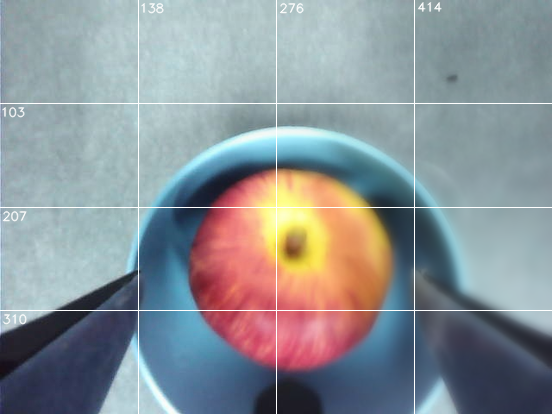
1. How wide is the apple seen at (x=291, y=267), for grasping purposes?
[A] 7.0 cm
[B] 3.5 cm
[A]
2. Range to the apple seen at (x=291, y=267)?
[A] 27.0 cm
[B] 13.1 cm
[B]
